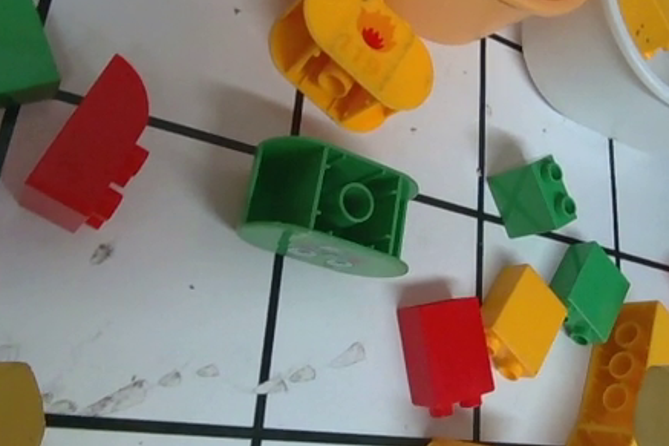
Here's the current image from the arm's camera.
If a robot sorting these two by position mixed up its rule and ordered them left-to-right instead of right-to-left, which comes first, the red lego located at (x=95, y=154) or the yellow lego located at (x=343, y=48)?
the red lego
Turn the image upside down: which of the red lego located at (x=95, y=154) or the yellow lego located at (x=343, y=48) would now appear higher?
the red lego
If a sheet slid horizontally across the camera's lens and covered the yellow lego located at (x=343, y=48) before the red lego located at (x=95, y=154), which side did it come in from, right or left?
right
